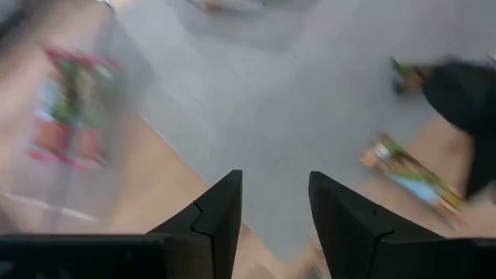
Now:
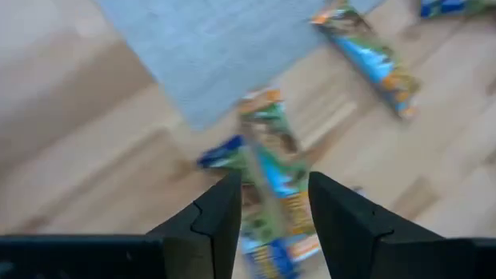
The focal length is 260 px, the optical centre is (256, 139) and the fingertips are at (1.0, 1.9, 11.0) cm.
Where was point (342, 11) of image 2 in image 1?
[389, 153]
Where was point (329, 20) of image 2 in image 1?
[378, 162]
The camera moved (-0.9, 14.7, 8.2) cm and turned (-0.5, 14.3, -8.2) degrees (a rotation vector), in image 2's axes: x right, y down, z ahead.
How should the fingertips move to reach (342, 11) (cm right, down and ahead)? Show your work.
In image 1: (389, 153)
Lens distortion: small
With the camera's turn undone = (389, 153) rotated by (0.5, -14.3, 8.2) degrees = (312, 162)
Shift in y = 162 − 11 = 151 px
Pixels from centre = 162 − 139 = 23 px
Depth = (focal length × move down − pixels from centre × move ahead) / shift = (260 × 14.7 − 23 × 8.2) / 151 = (3822 − 188.6) / 151 = 3633.4 / 151 = 24.1 cm
Right of the camera ≈ 8.1 cm
Down from the camera ≈ -12.1 cm
Offset = (right, down, depth) − fingertips = (8.1, -12.1, 24.1) − (1.0, 1.9, 11.0) = (7.1, -14.0, 13.1) cm
Between the fingers? no
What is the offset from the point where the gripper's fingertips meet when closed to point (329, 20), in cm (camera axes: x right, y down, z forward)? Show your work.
In image 1: (378, 162)
Lens distortion: small
With the camera's turn undone = (378, 162) rotated by (0.5, -14.3, 8.2) degrees = (302, 169)
Shift in y = 169 − 20 = 149 px
Pixels from centre = 169 − 139 = 30 px
Depth = (focal length × move down − pixels from centre × move ahead) / shift = (260 × 14.7 − 30 × 8.2) / 149 = (3822 − 246) / 149 = 3576 / 149 = 24.0 cm
Right of the camera = (x − centre x) × depth / focal length = (329 − 256) × 24.0 / 260 = 6.7 cm
Down from the camera = (y − centre y) × depth / focal length = (20 − 139) × 24.0 / 260 = -11.0 cm
Offset = (right, down, depth) − fingertips = (6.7, -11.0, 24.0) − (1.0, 1.9, 11.0) = (5.7, -12.9, 13.0) cm
Between the fingers? no
